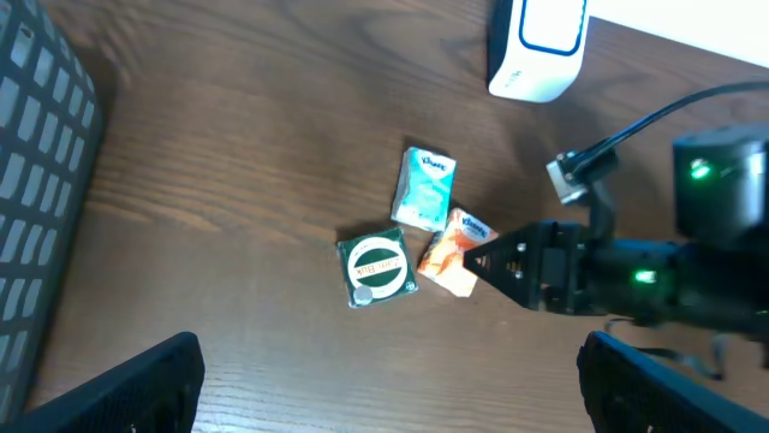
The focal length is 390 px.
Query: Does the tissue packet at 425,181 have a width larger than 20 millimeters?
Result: yes
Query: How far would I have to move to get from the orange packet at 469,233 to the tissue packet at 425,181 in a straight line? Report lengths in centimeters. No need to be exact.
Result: 7 centimeters
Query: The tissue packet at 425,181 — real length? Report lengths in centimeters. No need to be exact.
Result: 8 centimeters
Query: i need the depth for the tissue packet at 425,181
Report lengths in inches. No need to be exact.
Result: 15 inches
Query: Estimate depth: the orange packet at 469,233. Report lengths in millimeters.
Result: 382 millimeters
